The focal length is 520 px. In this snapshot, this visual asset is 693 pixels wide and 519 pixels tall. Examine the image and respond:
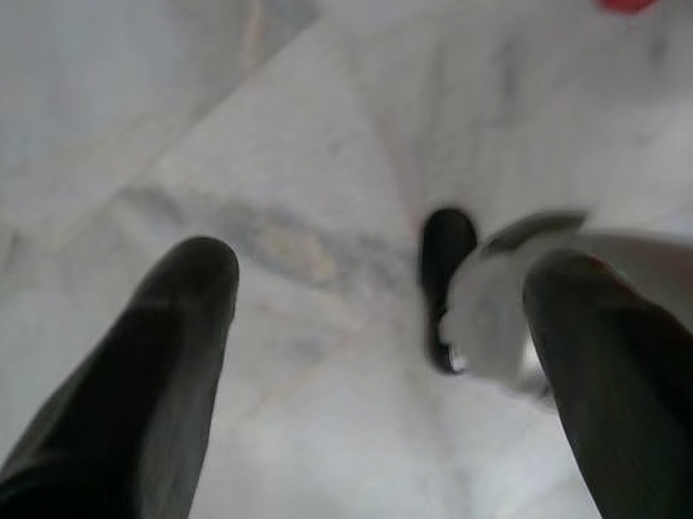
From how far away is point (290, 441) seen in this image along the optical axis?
2.153ft

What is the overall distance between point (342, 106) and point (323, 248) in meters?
0.171

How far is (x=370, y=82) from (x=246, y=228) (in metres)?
0.230

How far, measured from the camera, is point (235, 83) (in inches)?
24.52

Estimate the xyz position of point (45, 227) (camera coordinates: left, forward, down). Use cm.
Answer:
(38.3, 65.6, -4.1)

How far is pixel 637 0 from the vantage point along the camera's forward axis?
0.562 m

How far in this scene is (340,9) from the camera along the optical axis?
1.995ft

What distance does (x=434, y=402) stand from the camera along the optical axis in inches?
25.17

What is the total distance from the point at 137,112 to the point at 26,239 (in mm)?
218

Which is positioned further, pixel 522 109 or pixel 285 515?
pixel 285 515

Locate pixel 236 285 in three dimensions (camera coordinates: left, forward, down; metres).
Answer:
(0.022, 0.103, 0.005)

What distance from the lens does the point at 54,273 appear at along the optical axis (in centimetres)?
66.1

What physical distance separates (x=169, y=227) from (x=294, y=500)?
381 mm

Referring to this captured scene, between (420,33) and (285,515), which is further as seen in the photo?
(285,515)

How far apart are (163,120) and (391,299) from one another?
353mm

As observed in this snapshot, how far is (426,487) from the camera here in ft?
2.137

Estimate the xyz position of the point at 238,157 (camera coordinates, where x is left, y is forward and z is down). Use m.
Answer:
(0.132, 0.629, -0.124)

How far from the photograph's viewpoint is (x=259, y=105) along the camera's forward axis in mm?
622

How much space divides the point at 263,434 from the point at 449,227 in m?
0.346

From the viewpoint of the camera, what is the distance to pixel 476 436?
0.640 metres
